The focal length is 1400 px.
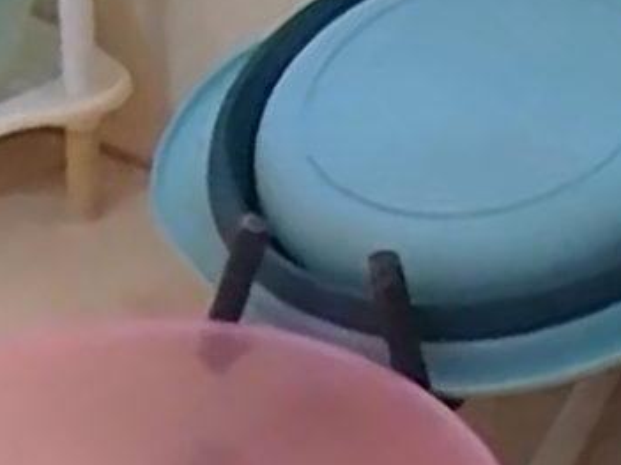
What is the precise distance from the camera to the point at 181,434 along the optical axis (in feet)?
2.69

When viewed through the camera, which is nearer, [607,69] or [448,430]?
[448,430]

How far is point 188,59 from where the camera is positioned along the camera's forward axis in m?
1.21

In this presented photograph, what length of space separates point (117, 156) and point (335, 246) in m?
0.52

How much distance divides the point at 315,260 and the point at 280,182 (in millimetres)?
65

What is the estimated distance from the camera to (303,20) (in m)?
0.86

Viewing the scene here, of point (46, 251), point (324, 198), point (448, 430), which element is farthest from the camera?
point (46, 251)

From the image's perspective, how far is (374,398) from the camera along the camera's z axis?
2.370 feet

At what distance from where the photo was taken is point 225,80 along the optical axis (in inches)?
34.85

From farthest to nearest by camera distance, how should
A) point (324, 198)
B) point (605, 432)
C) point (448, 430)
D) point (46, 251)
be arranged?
point (46, 251), point (605, 432), point (324, 198), point (448, 430)

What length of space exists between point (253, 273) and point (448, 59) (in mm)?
180

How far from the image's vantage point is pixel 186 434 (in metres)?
0.82

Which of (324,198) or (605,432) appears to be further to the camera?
(605,432)

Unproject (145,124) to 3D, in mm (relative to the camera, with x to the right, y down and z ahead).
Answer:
(-145, -96, 1259)

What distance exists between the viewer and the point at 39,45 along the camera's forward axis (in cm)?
124.4

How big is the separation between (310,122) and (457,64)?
0.305 ft

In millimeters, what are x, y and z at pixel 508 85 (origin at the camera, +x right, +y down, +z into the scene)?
(115, -86, 809)

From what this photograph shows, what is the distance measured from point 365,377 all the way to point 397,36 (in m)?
0.22

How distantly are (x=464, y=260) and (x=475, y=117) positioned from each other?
0.316ft

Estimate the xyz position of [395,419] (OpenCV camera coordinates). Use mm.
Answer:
(43, 95, 714)

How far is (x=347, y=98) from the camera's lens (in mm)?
806

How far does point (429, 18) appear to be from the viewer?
828 mm

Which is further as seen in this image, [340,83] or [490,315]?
[340,83]
